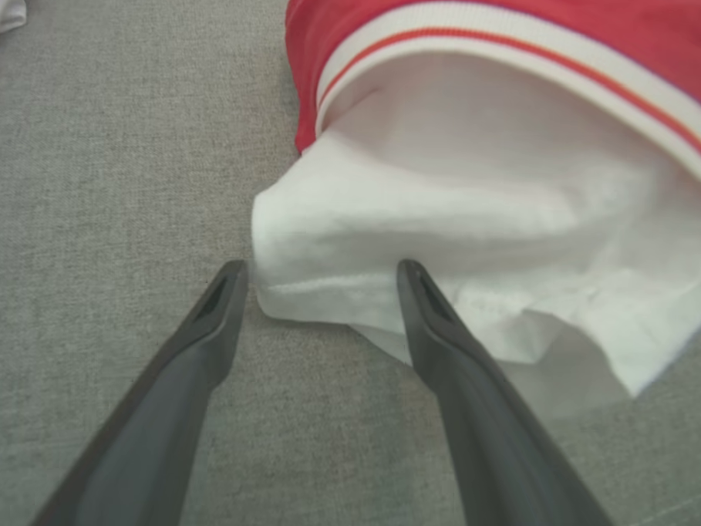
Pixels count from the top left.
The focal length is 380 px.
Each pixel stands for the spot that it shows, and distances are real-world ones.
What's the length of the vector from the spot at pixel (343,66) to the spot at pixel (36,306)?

About 114 mm.

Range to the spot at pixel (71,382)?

About 97 mm.

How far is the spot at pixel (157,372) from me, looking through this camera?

About 68 mm.

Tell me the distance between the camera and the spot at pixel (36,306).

About 102 mm.

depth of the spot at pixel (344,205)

About 95 mm.

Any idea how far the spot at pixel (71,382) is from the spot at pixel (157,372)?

About 52 mm.

